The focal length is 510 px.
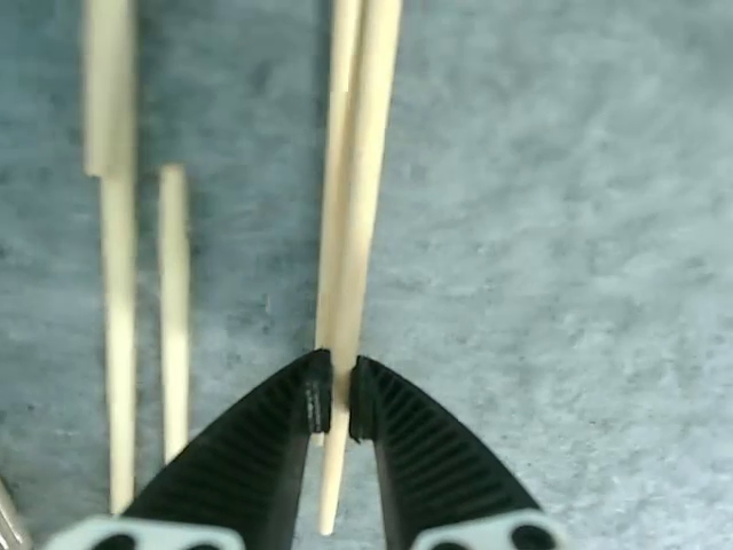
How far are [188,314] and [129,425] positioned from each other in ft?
0.130

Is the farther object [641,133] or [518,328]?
[518,328]

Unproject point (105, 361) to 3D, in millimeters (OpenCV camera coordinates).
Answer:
(-66, 20, 124)

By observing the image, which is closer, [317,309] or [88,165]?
[88,165]

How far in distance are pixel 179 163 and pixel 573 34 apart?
7.7cm

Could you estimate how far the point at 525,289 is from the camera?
0.120m

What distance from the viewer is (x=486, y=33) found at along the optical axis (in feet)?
0.301

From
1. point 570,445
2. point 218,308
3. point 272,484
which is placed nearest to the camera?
point 272,484

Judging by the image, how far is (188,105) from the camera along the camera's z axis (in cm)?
9.5

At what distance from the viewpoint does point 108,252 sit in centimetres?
10.9

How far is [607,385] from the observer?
13.8 centimetres

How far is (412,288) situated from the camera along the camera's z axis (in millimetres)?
118

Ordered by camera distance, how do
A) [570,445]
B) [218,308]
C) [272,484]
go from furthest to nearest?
[570,445] → [218,308] → [272,484]

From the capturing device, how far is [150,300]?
116 mm

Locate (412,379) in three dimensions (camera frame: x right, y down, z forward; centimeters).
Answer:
(0.8, 2.7, 13.3)

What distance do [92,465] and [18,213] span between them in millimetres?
76

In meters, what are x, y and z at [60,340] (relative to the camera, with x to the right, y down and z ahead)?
(-0.074, 0.015, 0.120)

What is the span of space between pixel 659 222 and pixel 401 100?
63 mm

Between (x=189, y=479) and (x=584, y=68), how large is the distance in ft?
0.328

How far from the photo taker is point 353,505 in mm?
159

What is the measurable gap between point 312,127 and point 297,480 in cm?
6.7

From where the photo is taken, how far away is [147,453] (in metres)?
0.141

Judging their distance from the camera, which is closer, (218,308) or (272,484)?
(272,484)
